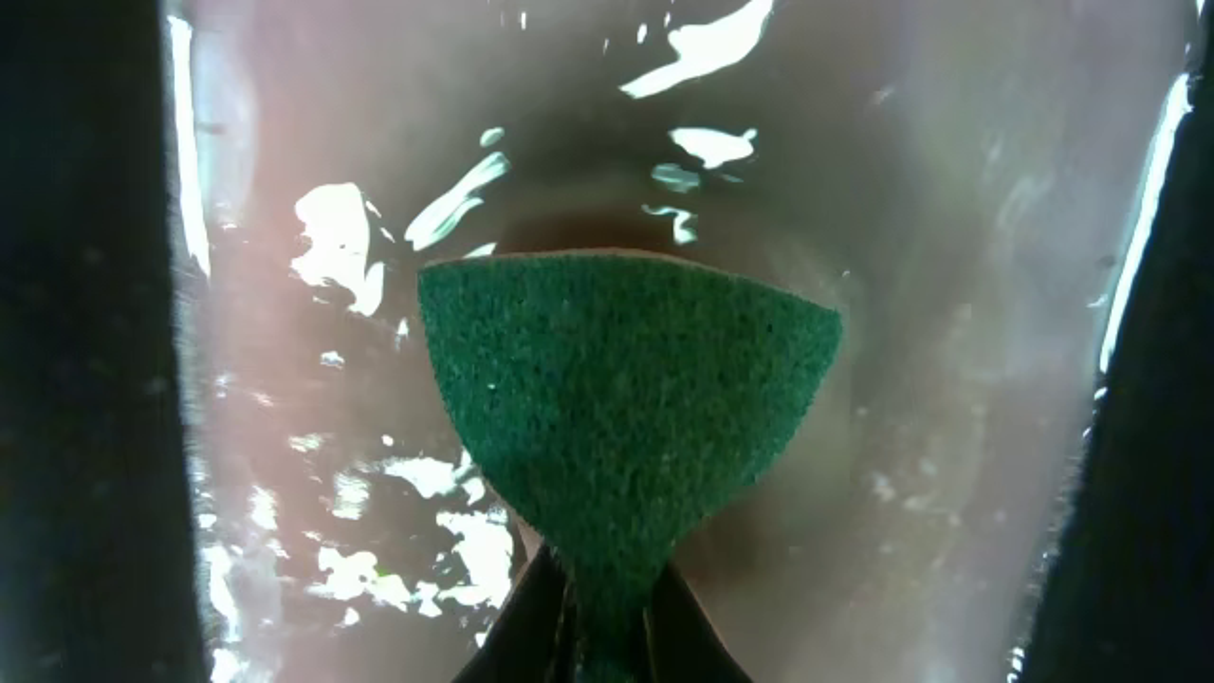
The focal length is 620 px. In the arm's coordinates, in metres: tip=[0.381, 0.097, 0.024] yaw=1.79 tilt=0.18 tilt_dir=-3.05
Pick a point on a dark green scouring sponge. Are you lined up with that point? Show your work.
Dark green scouring sponge: at (630, 363)
Spot straight below the gripper: (600, 564)
Error right in the image ~ 0.003 m
Error up in the image ~ 0.036 m
Image right, in the arm's axes = (cos(yaw), sin(yaw)) = (cos(1.79), sin(1.79)) = (-0.217, 0.976)
Image up, in the arm's axes = (-sin(yaw), cos(yaw)) = (-0.976, -0.217)
Move = error right * image right + error up * image up = 0.003 * (-0.217, 0.976) + 0.036 * (-0.976, -0.217) = (-0.036, -0.005) m
Target = tip + move = (0.381, 0.097) + (-0.036, -0.005) = (0.345, 0.092) m
Distance to move = sqrt((-0.036)**2 + (-0.005)**2) = 0.036 m
Lined up (within 0.02 m)? 0.036 >= 0.02, so no
